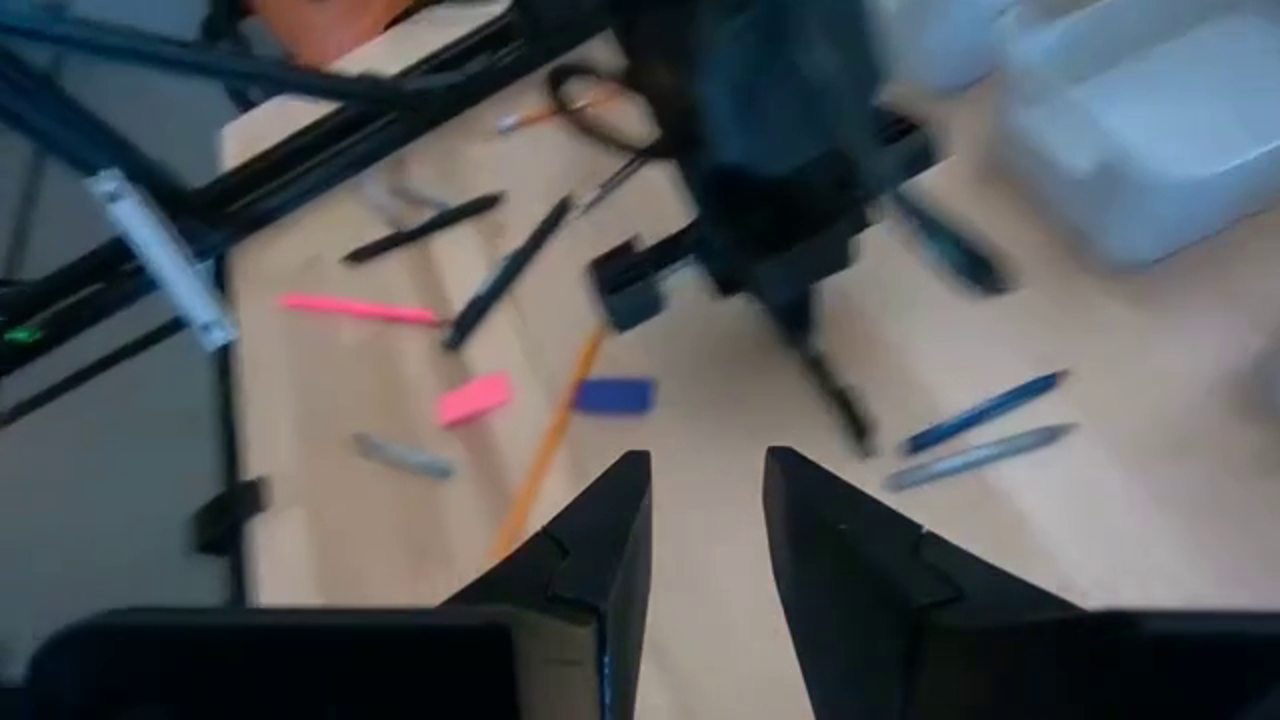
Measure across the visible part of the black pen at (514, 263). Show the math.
True span ≈ 14.2 cm
Opposite edges: (445, 347), (569, 198)
Span in the image = √((569 - 445)² + (347 - 198)²) = 194 px
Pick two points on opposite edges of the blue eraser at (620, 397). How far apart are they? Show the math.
True span ≈ 5.0 cm
Opposite edges: (577, 397), (655, 397)
Span in the image = 655 - 577 = 78 px
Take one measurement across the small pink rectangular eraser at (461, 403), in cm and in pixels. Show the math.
True span ≈ 5.4 cm
Opposite edges: (436, 415), (509, 383)
Span in the image = √((509 - 436)² + (415 - 383)²) = 80 px
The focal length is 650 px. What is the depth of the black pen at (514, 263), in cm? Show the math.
Distance from the camera = focal length · true span / span in the image = 650 · 14.2 / 194 = 47.6 cm
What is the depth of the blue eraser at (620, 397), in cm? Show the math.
Distance from the camera = focal length · true span / span in the image = 650 · 5.0 / 78 = 41.7 cm
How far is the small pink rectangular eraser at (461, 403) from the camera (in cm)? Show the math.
Distance from the camera = focal length · true span / span in the image = 650 · 5.4 / 80 = 43.9 cm
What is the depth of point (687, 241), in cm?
32.6
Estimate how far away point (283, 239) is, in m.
0.567
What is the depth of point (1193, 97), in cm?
37.3
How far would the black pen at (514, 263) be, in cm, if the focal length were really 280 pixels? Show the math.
Distance from the camera = focal length · true span / span in the image = 280 · 14.2 / 194 = 20.5 cm
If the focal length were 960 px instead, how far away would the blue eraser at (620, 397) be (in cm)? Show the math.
Distance from the camera = focal length · true span / span in the image = 960 · 5.0 / 78 = 61.5 cm
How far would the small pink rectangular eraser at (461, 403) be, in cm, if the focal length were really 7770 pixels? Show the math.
Distance from the camera = focal length · true span / span in the image = 7770 · 5.4 / 80 = 524.5 cm
